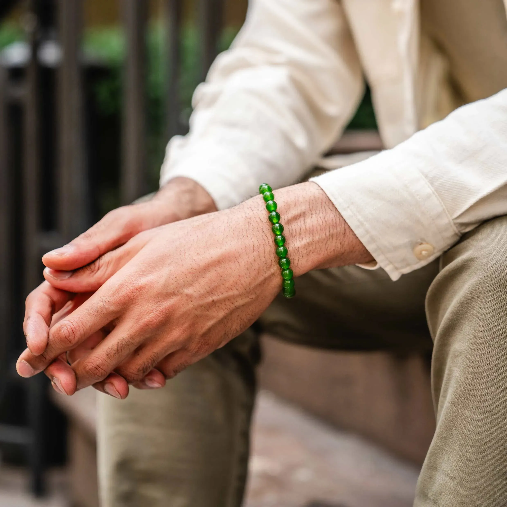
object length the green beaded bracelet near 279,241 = 0.07 m
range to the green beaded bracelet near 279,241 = 0.49 m
